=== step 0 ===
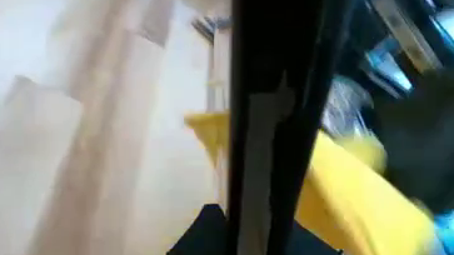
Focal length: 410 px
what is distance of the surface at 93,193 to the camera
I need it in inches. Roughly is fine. Roughly 9 inches from the viewpoint.
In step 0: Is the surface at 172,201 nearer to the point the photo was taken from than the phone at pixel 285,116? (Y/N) N
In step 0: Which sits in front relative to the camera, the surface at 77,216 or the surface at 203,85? The surface at 77,216 is closer to the camera.
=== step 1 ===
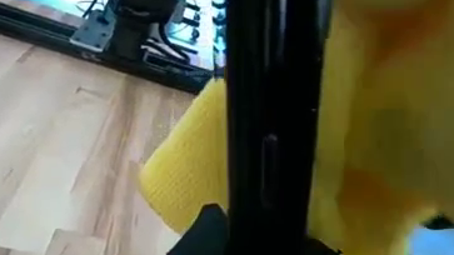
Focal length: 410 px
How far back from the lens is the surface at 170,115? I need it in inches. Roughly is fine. Maybe 23 inches.
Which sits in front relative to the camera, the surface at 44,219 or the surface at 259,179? It looks like the surface at 259,179 is nearer.
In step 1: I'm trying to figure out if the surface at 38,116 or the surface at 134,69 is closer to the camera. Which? I'd say the surface at 38,116.
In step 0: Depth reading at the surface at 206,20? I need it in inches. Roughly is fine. The depth is 19 inches.
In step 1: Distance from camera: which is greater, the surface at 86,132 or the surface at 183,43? My answer is the surface at 183,43.
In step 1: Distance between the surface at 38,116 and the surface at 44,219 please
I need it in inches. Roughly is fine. Estimated: 7 inches.
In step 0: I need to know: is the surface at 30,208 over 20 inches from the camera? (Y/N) N
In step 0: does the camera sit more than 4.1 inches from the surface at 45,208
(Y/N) Y
